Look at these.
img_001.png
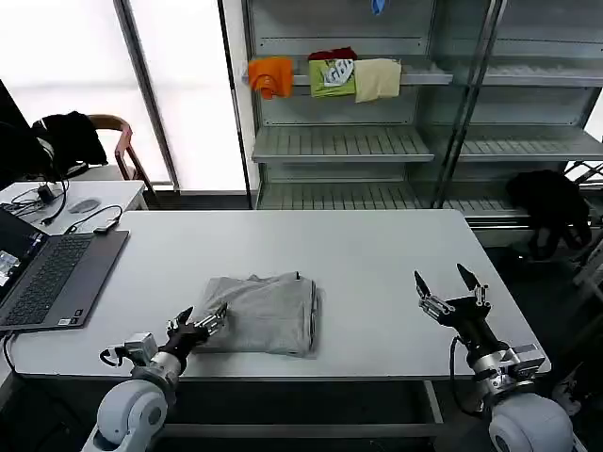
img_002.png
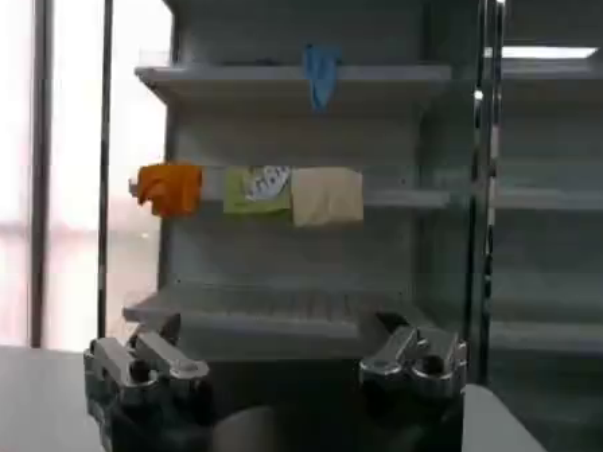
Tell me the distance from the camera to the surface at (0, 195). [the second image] 1.94 m
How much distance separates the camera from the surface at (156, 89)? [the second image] 1.40 m
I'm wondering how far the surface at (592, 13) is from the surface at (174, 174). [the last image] 1.21 m
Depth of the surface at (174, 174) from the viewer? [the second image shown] 1.23 m
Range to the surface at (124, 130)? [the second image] 1.83 m
